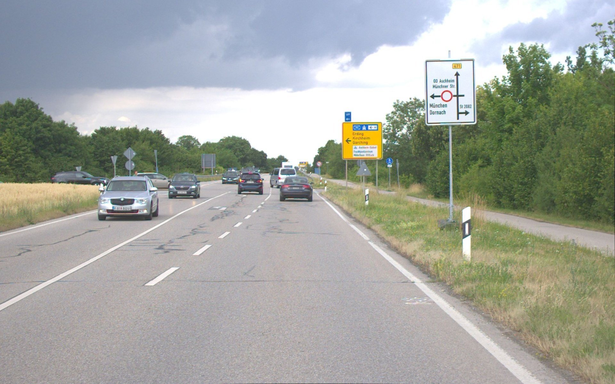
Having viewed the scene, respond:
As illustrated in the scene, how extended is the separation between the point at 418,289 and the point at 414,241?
859cm

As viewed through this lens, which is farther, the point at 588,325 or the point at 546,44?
the point at 546,44

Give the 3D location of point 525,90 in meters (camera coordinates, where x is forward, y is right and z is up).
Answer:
(56.25, 11.27, 4.97)

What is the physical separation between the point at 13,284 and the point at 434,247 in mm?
8769

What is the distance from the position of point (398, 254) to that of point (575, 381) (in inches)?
533

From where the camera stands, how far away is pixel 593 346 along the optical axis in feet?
28.9

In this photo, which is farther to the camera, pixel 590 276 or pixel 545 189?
pixel 545 189

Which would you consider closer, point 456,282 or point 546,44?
point 456,282

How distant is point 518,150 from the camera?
50.8 metres

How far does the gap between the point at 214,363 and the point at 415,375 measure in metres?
1.63

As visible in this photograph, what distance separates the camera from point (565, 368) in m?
8.51

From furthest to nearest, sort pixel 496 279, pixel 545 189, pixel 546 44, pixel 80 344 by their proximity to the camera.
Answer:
pixel 546 44
pixel 545 189
pixel 496 279
pixel 80 344

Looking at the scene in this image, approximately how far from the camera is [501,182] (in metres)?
51.9

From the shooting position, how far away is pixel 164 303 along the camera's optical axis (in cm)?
1281

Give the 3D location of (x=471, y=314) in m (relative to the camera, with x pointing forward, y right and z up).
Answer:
(12.00, 1.81, -1.38)

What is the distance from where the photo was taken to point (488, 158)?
64.7m

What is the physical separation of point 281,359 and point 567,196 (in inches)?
1327

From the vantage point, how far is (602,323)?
993cm

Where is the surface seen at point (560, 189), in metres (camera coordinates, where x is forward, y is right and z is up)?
(42.03, 9.77, -0.05)

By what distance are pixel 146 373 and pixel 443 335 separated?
10.6 ft

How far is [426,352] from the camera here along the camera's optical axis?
941 cm

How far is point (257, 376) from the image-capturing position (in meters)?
8.26

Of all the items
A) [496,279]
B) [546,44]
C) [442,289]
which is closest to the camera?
[496,279]
